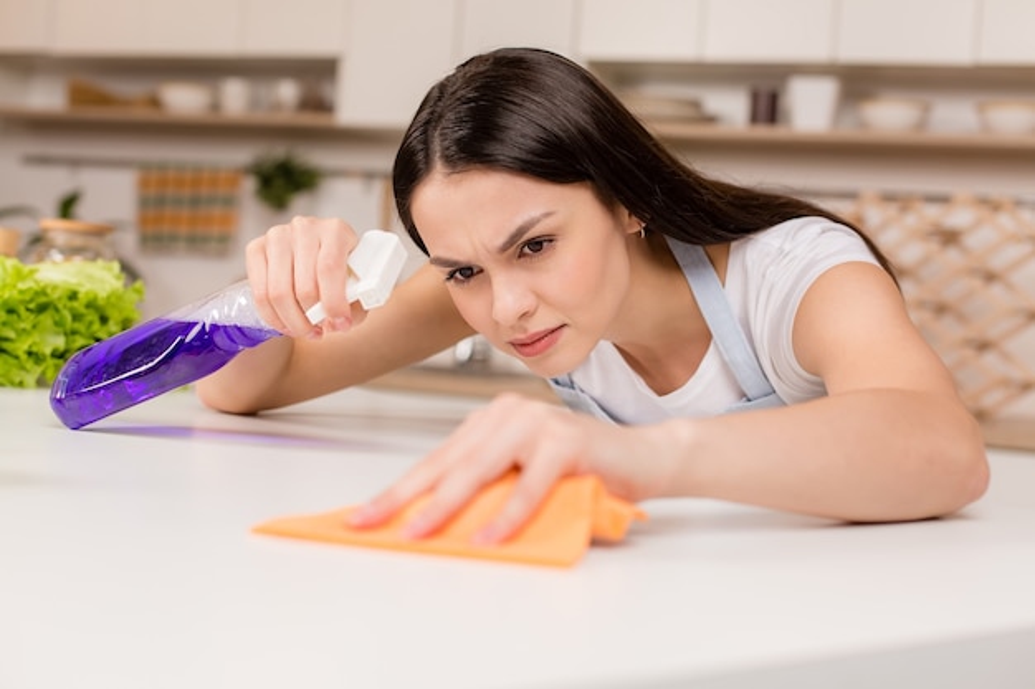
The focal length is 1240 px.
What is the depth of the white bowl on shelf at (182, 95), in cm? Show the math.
Edge pixels: (157, 97), (213, 97)
Physical size ≈ 18.2 cm
Apparent size = 213 - 157 = 56 px
Depth = focal length * physical size / apparent size = 1240 * 18.2 / 56 = 403.0 cm
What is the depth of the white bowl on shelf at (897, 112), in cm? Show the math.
Edge pixels: (857, 111), (928, 114)
Physical size ≈ 18.9 cm
Apparent size = sqrt((928 - 857)^2 + (114 - 111)^2) = 71 px
Depth = focal length * physical size / apparent size = 1240 * 18.9 / 71 = 330.1 cm
